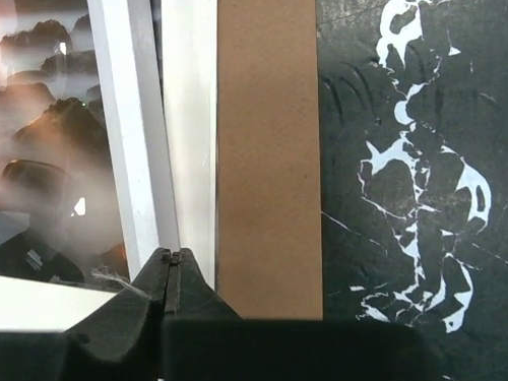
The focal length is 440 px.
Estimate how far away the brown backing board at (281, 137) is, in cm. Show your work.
Physical span ≈ 4.5 cm
Edge pixels: (217, 138), (318, 137)
Apparent span = √((318 − 217)² + (138 − 137)²) = 101 px
Depth = focal length × physical span / apparent span = 440 × 4.5 / 101 = 19.6 cm
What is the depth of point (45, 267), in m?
0.252
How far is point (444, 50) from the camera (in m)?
0.170
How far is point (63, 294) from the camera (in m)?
0.254
